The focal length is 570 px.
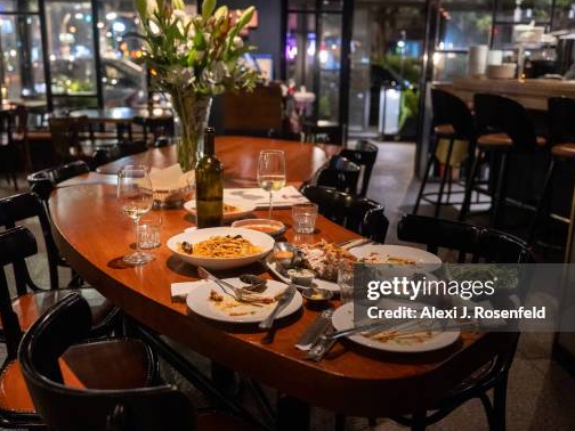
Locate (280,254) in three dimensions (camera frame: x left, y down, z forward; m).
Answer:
(0.02, 0.10, 1.48)

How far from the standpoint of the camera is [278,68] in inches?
326

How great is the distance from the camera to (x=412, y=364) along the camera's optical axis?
1.01 m

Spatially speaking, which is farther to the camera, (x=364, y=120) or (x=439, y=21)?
(x=364, y=120)

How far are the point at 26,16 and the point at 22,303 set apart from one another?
779 centimetres

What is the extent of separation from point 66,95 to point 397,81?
6.47 meters

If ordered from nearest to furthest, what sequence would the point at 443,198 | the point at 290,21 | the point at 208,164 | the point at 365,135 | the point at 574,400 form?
the point at 208,164, the point at 574,400, the point at 443,198, the point at 290,21, the point at 365,135

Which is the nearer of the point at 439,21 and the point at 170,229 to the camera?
the point at 170,229

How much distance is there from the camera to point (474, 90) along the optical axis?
509cm

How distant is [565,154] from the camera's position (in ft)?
11.8

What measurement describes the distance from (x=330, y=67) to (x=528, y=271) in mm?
8865

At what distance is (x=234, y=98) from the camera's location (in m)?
5.53

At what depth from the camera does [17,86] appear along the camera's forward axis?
29.5ft

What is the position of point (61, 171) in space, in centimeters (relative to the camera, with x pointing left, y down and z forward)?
(107, -21, 271)

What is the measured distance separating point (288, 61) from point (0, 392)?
24.1 ft

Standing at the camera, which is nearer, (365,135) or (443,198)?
(443,198)

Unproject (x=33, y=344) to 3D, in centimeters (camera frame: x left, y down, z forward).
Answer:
(46, 23, 103)

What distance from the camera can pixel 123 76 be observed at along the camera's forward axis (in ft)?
29.7

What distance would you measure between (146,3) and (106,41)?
733cm

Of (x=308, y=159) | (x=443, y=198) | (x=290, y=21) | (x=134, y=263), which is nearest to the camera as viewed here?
(x=134, y=263)

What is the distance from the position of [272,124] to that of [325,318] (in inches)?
180

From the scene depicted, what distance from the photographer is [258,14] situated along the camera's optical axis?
797cm

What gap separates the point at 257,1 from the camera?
7.69 metres
